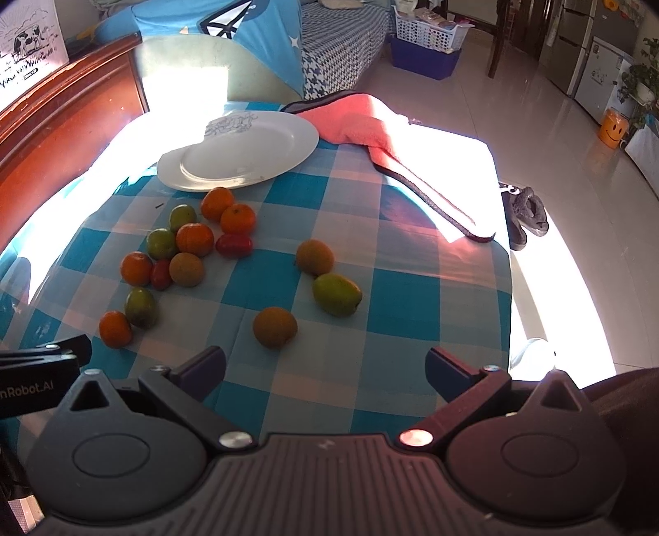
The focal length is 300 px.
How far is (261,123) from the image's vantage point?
0.39 metres

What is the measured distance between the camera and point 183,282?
8.96 inches

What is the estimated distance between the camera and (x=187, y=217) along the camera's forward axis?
25.7 cm

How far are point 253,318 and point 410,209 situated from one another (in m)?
0.18

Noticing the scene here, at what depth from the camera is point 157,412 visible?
7.1 cm

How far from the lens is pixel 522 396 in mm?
72

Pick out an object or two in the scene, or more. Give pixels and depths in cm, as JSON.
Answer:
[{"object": "brown-orange fruit", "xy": [274, 327], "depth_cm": 19.7}, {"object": "pink cloth", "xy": [358, 124], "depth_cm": 33.4}, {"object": "table", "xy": [412, 256], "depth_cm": 25.9}, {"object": "white plate", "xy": [239, 153], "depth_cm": 35.1}]

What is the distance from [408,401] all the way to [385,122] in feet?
0.98

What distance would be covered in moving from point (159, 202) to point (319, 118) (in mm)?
238

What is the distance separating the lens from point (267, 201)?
295mm

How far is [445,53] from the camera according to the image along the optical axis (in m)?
1.24

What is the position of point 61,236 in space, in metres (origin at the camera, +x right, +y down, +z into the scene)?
(-0.332, -0.051, 0.278)

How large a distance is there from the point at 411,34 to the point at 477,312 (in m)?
1.76

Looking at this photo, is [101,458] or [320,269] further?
[320,269]

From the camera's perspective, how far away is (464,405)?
6.6cm

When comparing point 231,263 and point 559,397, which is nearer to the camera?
point 559,397

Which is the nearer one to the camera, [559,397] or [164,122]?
[559,397]

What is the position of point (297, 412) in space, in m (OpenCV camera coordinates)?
(-0.018, 0.088, 0.188)
